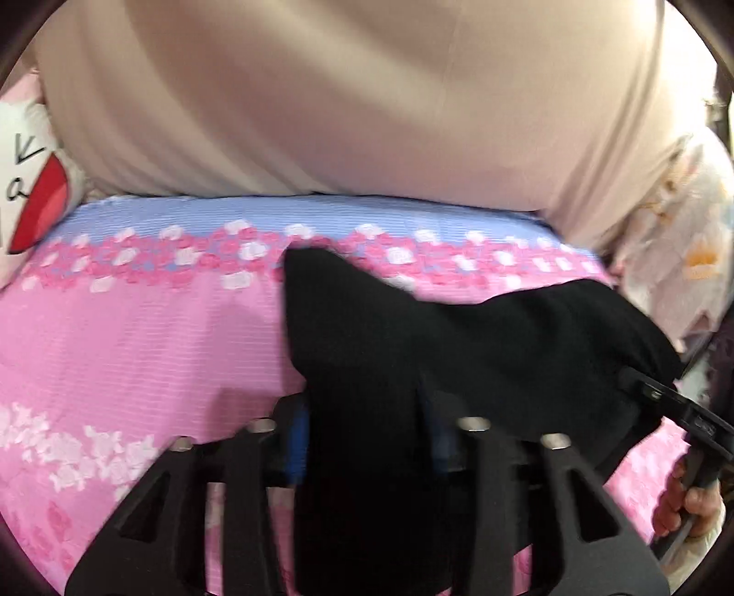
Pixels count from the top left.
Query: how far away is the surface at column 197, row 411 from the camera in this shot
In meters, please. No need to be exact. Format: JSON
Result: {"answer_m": 0.18}
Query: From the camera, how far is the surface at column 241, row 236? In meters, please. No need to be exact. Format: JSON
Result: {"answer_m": 0.35}
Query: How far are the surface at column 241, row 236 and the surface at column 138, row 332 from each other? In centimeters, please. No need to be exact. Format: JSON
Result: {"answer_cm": 19}
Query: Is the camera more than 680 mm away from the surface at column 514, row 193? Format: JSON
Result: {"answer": false}
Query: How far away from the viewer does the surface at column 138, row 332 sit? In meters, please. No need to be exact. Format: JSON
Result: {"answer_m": 0.22}
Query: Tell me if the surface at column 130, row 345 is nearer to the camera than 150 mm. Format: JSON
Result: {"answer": false}
